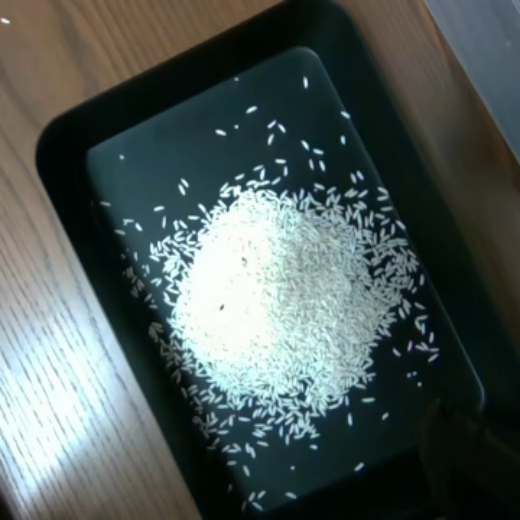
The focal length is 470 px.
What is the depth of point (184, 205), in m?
0.285
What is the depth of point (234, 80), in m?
0.283
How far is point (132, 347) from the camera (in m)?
0.276
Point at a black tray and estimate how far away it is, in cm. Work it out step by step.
Position in the image: (132, 142)
Edge pixels: (132, 368), (447, 213)
Apparent size = √((447 − 132)² + (368 − 213)²) = 351 px
Real size ≈ 19.8 cm
Distance from the camera = focal length × real size / apparent size = 470 × 19.8 / 351 = 26.5 cm
